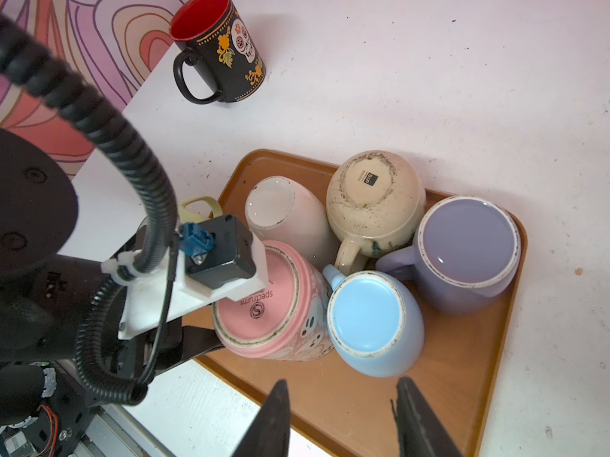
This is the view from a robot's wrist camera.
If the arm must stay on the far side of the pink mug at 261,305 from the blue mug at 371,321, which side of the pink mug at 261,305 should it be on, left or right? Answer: left
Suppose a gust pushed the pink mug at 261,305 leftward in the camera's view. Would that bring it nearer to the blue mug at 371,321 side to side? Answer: no
